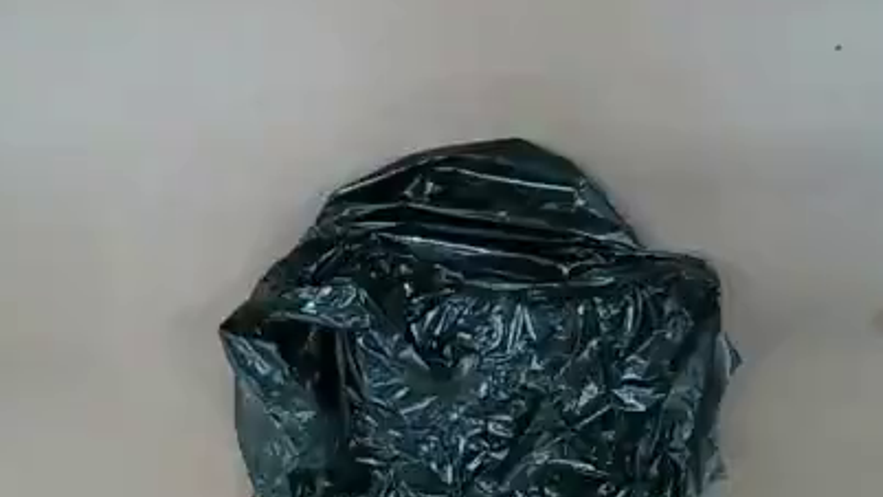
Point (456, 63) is 0.0 centimetres above the work surface.
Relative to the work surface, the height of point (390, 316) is 3.1 centimetres.
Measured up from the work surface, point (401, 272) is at 3.4 centimetres.
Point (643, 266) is 4.0 centimetres above the work surface.
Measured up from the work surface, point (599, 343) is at 1.9 centimetres.
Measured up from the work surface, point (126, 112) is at 0.0 centimetres.
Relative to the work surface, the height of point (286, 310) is 5.5 centimetres.
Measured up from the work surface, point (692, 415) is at 4.7 centimetres.
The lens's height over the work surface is 57.7 centimetres.
